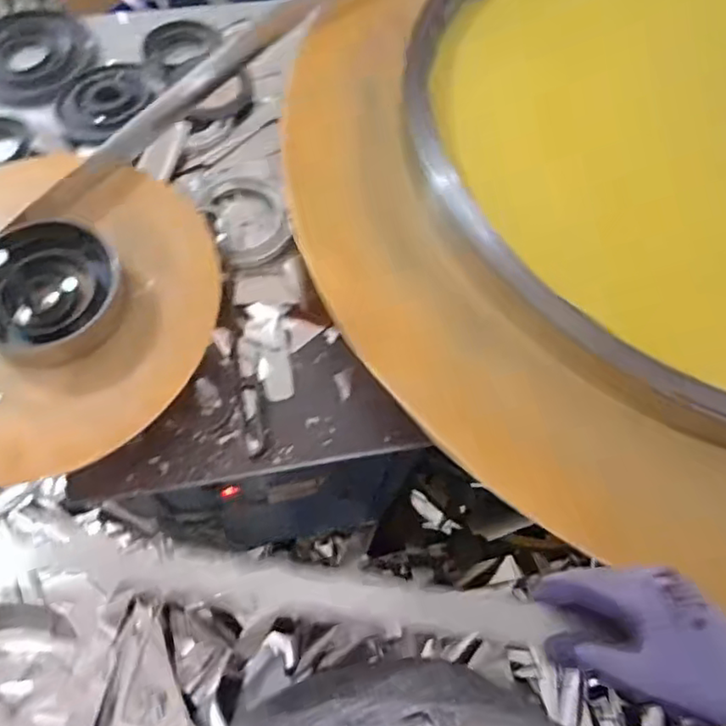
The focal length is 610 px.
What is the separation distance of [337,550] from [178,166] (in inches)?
33.77

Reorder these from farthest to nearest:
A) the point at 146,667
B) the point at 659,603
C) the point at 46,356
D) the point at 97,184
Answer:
the point at 146,667, the point at 97,184, the point at 46,356, the point at 659,603

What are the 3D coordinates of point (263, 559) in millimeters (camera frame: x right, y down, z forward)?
(-209, 396, 1277)

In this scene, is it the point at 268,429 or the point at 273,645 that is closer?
the point at 268,429

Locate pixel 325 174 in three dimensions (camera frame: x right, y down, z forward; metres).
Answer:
(-0.046, -0.224, 0.700)

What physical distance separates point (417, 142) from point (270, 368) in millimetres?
320

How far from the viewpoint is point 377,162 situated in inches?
28.55

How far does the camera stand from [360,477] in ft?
4.411

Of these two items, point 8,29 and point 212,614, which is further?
point 212,614

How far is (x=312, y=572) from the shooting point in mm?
1285

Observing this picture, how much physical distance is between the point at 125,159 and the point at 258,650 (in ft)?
3.128

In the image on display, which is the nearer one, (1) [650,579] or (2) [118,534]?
(1) [650,579]

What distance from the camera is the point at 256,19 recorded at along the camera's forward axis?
871 mm

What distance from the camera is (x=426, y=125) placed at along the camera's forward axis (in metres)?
0.720

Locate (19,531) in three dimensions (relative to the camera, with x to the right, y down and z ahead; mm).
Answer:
(-728, 352, 1279)

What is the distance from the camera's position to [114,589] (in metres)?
1.246

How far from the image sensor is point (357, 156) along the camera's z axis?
0.714m

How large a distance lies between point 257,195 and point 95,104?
27.2cm

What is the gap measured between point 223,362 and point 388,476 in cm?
74.9

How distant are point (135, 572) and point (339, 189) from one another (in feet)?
3.076

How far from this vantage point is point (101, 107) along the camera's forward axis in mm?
783

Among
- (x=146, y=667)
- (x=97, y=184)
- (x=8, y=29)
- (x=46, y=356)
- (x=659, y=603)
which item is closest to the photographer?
(x=659, y=603)

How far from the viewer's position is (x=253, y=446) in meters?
0.652
